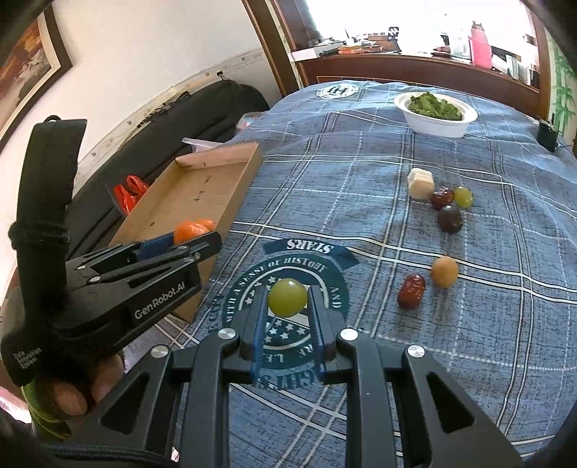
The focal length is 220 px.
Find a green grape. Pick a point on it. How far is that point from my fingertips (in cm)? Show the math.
Where the fingertips would meet: pixel (287, 298), depth ~ 12.9 cm
Green grape: pixel (287, 296), depth ~ 11.4 cm
Forward = object depth - fingertip depth = 11.4 - 12.9 = -1.5 cm
Right of the fingertips ~ 0.0 cm
Down from the fingertips ~ -0.6 cm
Distance = sqrt(forward**2 + right**2 + down**2) = sqrt((-1.5)**2 + 0.0**2 + (-0.6)**2) = 1.6 cm
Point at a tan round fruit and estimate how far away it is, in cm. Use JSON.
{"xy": [445, 269], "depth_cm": 14.1}
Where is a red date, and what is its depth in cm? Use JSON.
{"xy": [411, 291], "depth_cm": 14.6}
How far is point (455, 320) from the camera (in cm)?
12.8
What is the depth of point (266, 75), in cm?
129.1
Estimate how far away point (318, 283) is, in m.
0.19
